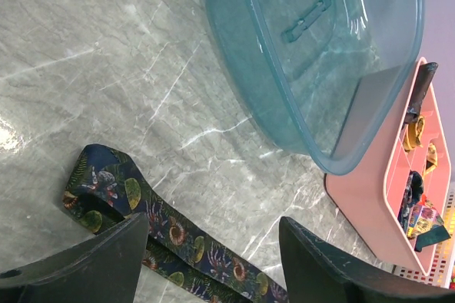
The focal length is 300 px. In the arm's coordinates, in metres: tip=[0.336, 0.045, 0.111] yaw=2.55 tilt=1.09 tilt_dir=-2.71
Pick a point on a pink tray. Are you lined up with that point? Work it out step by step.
Pink tray: pixel (367, 195)
Going straight down, the gripper lands at: (133, 209)
Error right in the image ≈ 0.286 m
Error up in the image ≈ 0.002 m
Image right, in the arm's axes = (cos(yaw), sin(yaw)) = (cos(2.55), sin(2.55)) = (-0.830, 0.558)
Image up, in the arm's axes = (-sin(yaw), cos(yaw)) = (-0.558, -0.830)
Move = error right × image right + error up × image up = 0.286 × (-0.830, 0.558) + 0.002 × (-0.558, -0.830) = (-0.238, 0.158) m
Target = tip + move = (0.336, 0.045) + (-0.238, 0.158) = (0.098, 0.203) m
Length of the move = √((-0.238)² + 0.158²) = 0.286 m
Lined up (within 0.02 m)? 0.286 ≥ 0.02, so no
